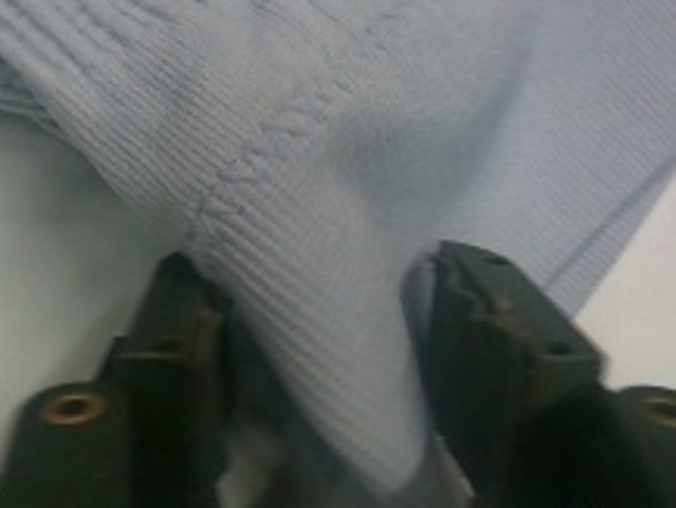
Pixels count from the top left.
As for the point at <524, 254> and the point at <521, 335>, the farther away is the point at <524, 254>.
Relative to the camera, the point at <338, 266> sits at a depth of 8.9 centimeters.
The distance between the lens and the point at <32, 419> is 6.4 centimeters.
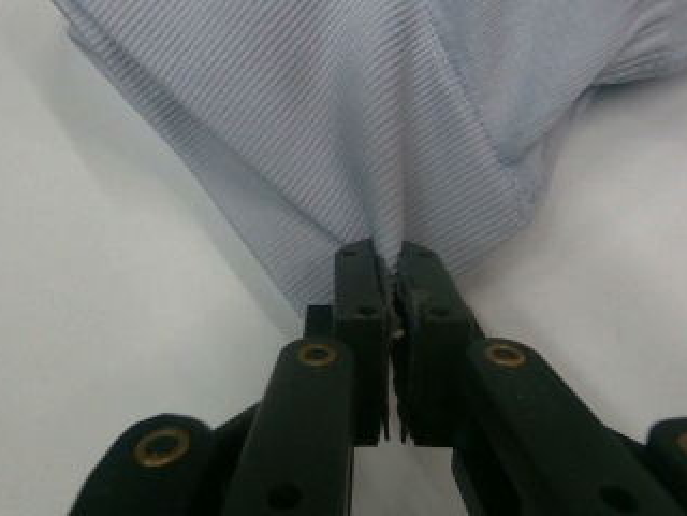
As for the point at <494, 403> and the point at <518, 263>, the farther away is the point at <518, 263>.
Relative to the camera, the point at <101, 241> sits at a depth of 12.1 centimeters.
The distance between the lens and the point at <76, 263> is 11.9 centimeters.
